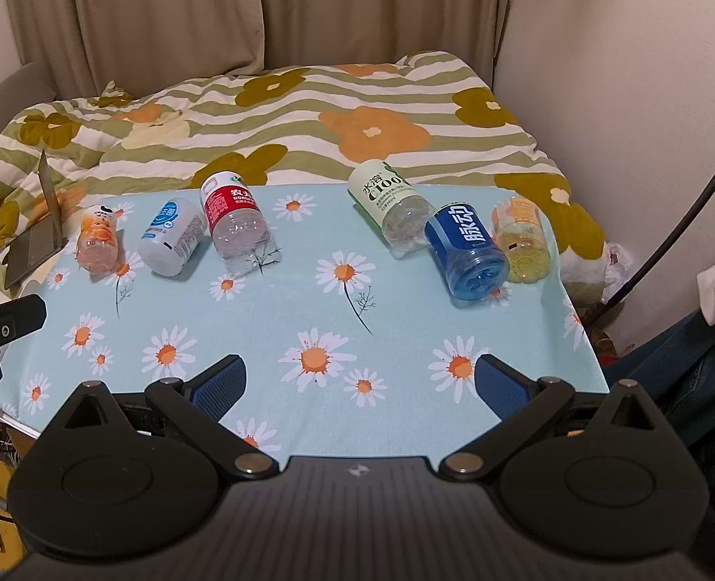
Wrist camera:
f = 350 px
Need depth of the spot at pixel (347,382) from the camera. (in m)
Looks like 0.305m.
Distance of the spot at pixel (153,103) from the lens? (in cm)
100.1cm.
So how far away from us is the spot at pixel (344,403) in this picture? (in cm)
It's 29.3cm away.
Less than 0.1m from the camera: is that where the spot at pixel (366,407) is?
No.
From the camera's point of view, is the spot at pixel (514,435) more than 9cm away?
No.
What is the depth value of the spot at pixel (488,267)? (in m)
Roughly 0.316m from the viewpoint.
